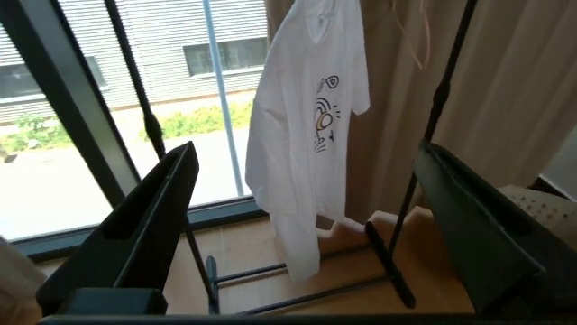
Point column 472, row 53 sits 0.9 meters from the camera.
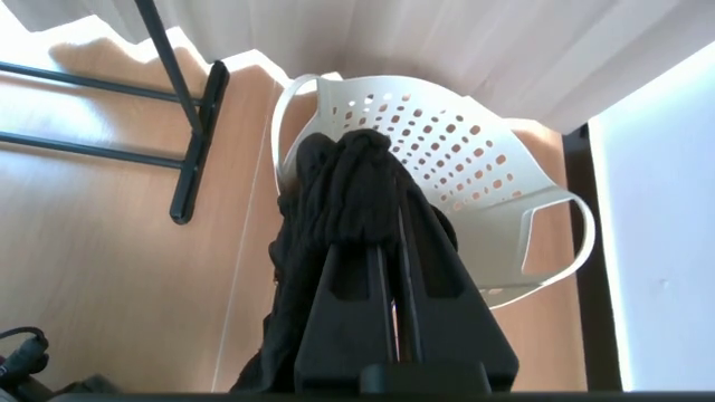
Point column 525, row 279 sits 0.5 meters from the camera.
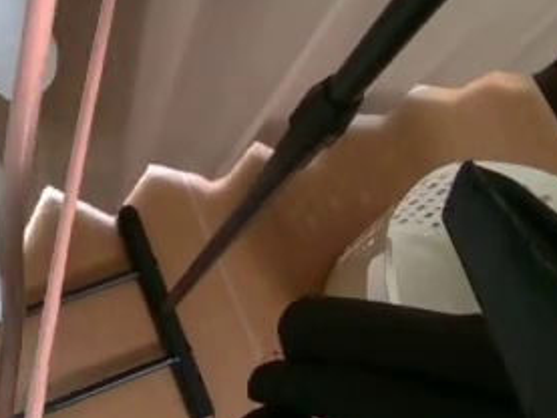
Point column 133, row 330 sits 1.1 meters from the camera.
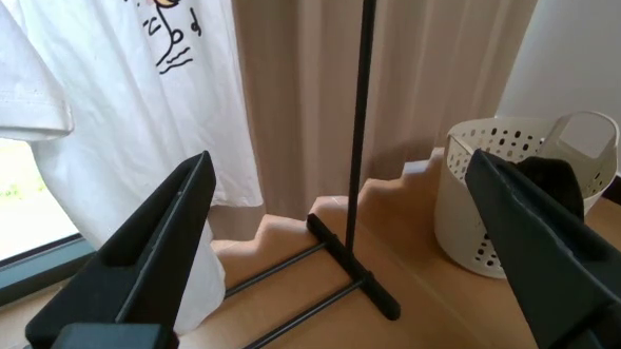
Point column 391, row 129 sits 1.1 meters from the camera.
